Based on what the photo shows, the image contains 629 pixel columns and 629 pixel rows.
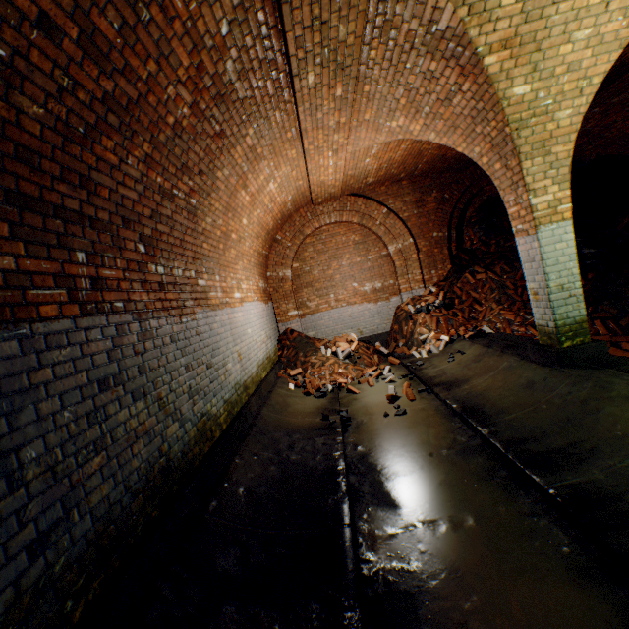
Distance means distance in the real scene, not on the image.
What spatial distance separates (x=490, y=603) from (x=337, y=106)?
553 cm

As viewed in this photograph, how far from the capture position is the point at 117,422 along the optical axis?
2.30 meters

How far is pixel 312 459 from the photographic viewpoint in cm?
396

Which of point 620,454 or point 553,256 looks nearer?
point 620,454

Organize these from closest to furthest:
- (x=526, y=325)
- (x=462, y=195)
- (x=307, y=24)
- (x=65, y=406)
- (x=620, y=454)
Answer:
(x=65, y=406) < (x=620, y=454) < (x=307, y=24) < (x=526, y=325) < (x=462, y=195)

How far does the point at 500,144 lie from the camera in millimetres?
4125

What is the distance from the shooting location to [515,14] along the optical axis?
315cm

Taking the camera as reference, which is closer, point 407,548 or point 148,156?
point 407,548

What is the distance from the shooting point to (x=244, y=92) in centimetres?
371

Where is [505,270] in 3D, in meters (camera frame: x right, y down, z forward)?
(4.70, -1.08, 7.74)

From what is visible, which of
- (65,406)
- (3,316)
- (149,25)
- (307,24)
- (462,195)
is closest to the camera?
(3,316)

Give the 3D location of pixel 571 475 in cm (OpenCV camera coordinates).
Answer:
(221, 138, 270)

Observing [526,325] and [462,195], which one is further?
[462,195]

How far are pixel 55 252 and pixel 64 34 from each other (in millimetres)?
1307

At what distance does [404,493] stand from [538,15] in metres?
5.03

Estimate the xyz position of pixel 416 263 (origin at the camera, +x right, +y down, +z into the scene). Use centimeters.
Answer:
(299, -149, 926)

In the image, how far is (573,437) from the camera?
10.2ft

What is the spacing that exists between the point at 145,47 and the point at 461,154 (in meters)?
7.92

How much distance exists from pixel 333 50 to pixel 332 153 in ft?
8.44

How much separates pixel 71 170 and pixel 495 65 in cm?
427

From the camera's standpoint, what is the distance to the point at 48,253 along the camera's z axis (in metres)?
1.99

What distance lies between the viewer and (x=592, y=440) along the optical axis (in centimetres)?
298

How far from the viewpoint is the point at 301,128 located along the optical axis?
4.90 metres
